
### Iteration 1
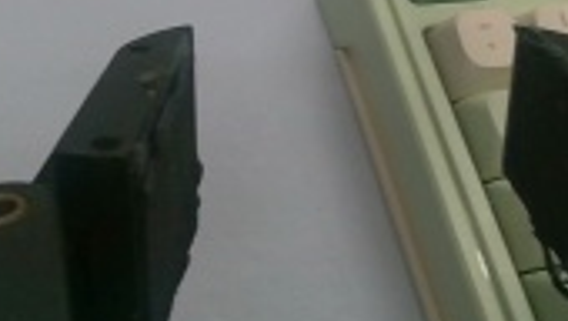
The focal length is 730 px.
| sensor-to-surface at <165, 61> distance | 9 cm |
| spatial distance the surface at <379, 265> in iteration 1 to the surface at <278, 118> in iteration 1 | 4 cm |

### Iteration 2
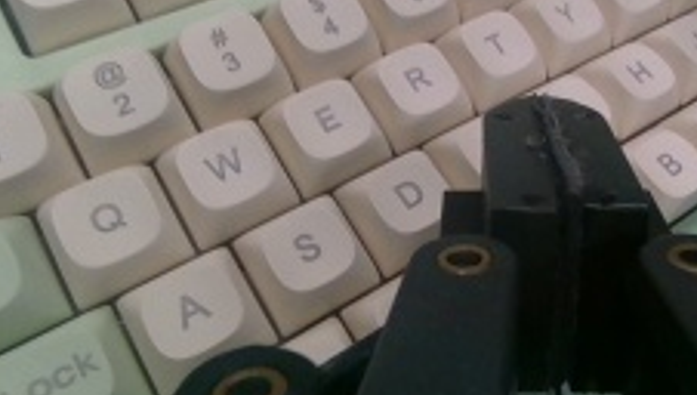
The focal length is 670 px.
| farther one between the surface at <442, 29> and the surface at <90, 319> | the surface at <442, 29> |
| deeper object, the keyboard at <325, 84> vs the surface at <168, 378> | the keyboard at <325, 84> |
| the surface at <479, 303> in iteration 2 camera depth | 7 cm |
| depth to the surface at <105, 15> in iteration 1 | 19 cm |
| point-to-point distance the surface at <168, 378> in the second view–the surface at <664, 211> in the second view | 9 cm |
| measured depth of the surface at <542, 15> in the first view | 16 cm |
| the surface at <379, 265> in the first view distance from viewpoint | 16 cm |
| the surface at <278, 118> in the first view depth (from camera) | 18 cm |
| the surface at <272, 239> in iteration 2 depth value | 11 cm |
